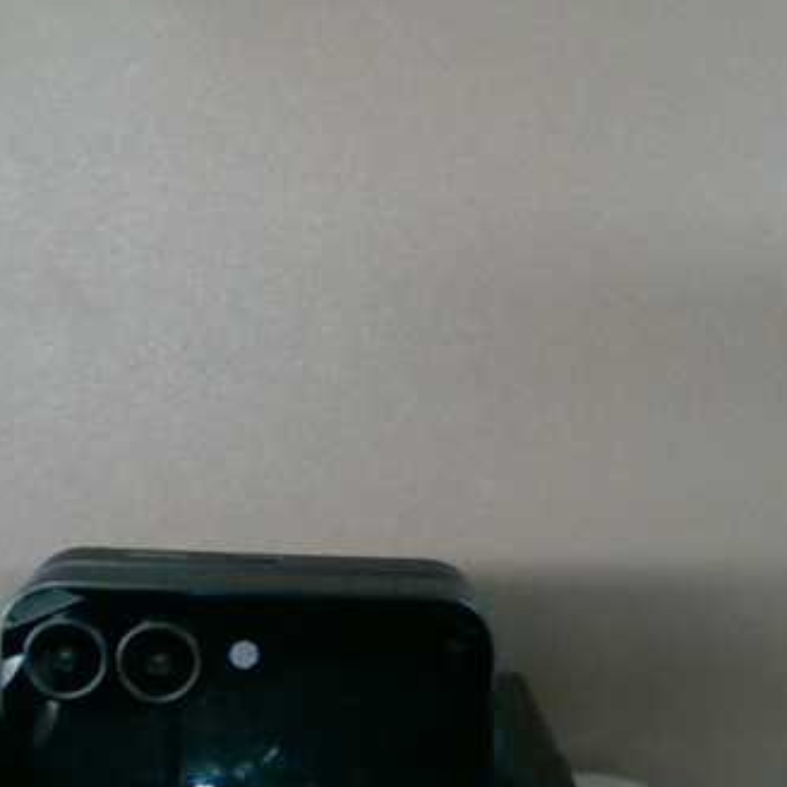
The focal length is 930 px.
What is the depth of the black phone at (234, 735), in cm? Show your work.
True size ≈ 7.1 cm
Opposite edges: (1, 735), (490, 735)
Size in pixels = 490 − 1 = 489 px
Distance = focal length × true size / size in pixels = 930 × 7.1 / 489 = 13.5 cm
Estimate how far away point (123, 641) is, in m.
0.132
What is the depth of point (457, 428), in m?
0.194
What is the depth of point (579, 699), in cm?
18.9
